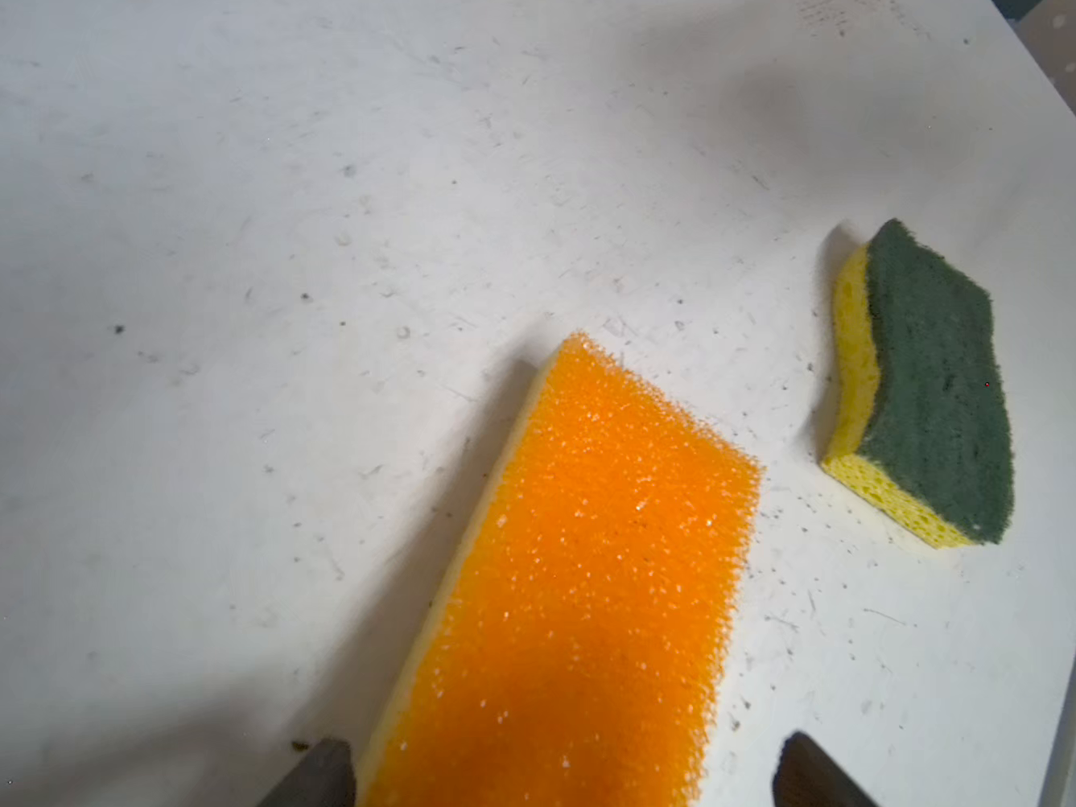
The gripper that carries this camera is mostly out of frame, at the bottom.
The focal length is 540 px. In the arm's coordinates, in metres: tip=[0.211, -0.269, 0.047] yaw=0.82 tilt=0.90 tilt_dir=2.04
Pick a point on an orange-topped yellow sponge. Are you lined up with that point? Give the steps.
Orange-topped yellow sponge: pixel (534, 756)
Spot straight below the gripper: (517, 748)
Gap right in the image ~ 0.003 m
Gap up in the image ~ -0.002 m
Image right, in the arm's axes = (cos(yaw), sin(yaw)) = (cos(0.82), sin(0.82)) = (0.682, 0.731)
Image up, in the arm's axes = (-sin(yaw), cos(yaw)) = (-0.731, 0.682)
Move = gap right * image right + gap up * image up = 0.003 * (0.682, 0.731) + (-0.002) * (-0.731, 0.682) = (0.004, 0.001) m
Goal = tip + move = (0.211, -0.269) + (0.004, 0.001) = (0.215, -0.268) m
Distance to move = sqrt(0.004**2 + 0.001**2) = 0.004 m
Lined up (within 0.02 m)? 0.004 < 0.02, so yes
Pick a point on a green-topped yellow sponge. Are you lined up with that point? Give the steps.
Green-topped yellow sponge: pixel (921, 438)
Spot straight below the gripper: (517, 748)
Gap right in the image ~ 0.144 m
Gap up in the image ~ 0.083 m
Image right, in the arm's axes = (cos(yaw), sin(yaw)) = (cos(0.82), sin(0.82)) = (0.682, 0.731)
Image up, in the arm's axes = (-sin(yaw), cos(yaw)) = (-0.731, 0.682)
Move = gap right * image right + gap up * image up = 0.144 * (0.682, 0.731) + 0.083 * (-0.731, 0.682) = (0.038, 0.162) m
Goal = tip + move = (0.211, -0.269) + (0.038, 0.162) = (0.249, -0.107) m
Distance to move = sqrt(0.038**2 + 0.162**2) = 0.166 m
Lined up (within 0.02 m)? 0.166 >= 0.02, so no
